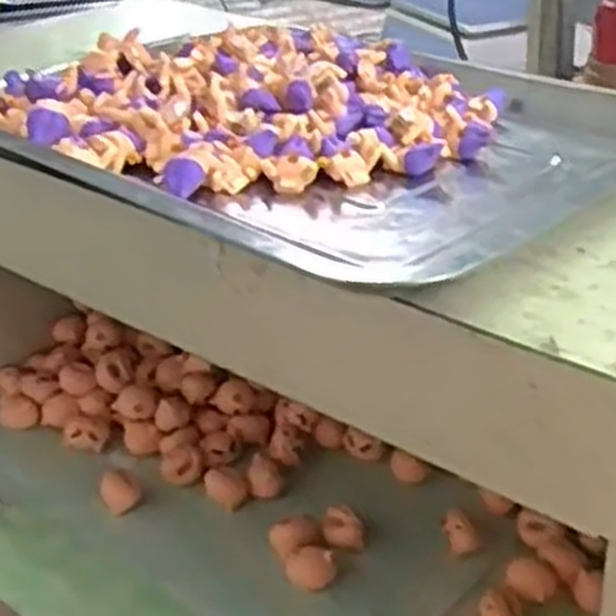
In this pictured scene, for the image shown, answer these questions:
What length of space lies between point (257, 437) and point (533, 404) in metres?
0.417

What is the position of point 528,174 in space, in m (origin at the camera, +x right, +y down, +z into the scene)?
(0.109, -0.066, 0.483)

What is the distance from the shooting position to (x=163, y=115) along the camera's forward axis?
0.514 meters

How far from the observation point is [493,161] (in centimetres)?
49.9

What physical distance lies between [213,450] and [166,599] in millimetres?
127

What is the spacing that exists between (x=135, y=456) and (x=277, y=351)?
0.322 meters

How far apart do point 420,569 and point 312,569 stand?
0.220 ft

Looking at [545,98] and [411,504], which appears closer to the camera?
[545,98]

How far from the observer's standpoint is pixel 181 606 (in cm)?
62.2

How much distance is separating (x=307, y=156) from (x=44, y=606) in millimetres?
340

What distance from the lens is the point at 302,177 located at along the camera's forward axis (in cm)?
47.8

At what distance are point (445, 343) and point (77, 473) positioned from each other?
42.7 cm

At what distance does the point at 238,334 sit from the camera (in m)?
0.469

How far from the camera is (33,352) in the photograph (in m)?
0.843

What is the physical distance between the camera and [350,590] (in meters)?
0.622

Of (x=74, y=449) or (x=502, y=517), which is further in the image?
(x=74, y=449)

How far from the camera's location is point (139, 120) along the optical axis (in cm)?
51.9

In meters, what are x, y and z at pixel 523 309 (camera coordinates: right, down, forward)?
(0.080, 0.001, 0.365)

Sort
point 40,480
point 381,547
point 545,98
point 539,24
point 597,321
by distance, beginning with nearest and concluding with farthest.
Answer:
point 597,321, point 545,98, point 381,547, point 40,480, point 539,24

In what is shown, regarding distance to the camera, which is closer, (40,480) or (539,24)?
(40,480)

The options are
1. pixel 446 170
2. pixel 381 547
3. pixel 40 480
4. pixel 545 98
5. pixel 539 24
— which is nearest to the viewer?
pixel 446 170

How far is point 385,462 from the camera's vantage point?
28.26 inches

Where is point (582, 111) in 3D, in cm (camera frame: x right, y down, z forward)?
(15.1, -10.8, 53.3)
